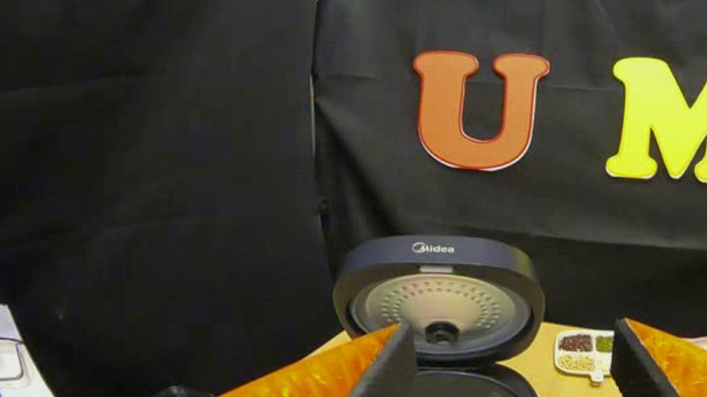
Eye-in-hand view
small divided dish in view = yep
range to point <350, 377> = 12.2 centimeters
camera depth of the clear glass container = not visible
